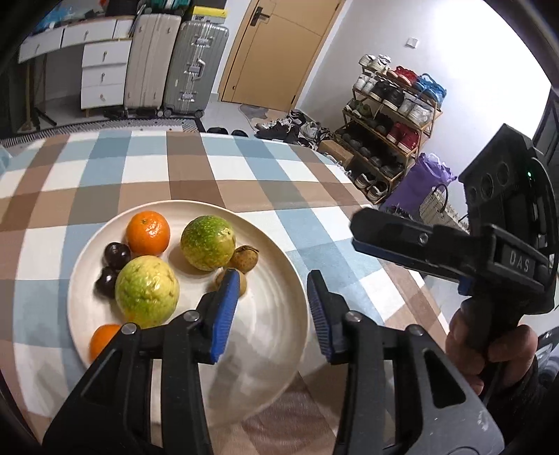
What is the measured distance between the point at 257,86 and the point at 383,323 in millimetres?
2445

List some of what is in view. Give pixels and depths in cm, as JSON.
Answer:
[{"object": "shoe rack", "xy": [391, 133], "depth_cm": 129.8}, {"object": "cream plate", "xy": [280, 336], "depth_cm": 16.4}, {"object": "green-orange citrus", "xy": [208, 242], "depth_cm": 16.0}, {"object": "yellow-green fruit", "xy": [147, 289], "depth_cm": 11.3}]

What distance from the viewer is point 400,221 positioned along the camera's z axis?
0.095 meters

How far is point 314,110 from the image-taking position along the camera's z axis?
7.522 ft

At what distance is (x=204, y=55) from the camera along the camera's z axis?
1.109 metres

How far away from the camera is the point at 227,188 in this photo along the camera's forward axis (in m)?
0.284

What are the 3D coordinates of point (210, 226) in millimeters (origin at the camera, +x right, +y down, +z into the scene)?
(-50, 5, 165)

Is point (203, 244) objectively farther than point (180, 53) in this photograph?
No

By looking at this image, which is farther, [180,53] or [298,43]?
[298,43]

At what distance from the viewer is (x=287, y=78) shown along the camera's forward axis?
6.904ft

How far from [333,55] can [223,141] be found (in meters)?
2.451

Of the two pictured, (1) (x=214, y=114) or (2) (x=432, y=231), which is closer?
(2) (x=432, y=231)

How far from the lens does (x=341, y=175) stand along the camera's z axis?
1.510 ft

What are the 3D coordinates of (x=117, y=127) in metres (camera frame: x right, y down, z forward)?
(-1.045, -0.609, 1.057)

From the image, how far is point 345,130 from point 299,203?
1676 mm

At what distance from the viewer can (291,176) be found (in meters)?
0.370

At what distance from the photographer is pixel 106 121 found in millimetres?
1059

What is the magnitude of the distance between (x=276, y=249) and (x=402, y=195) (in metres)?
1.390
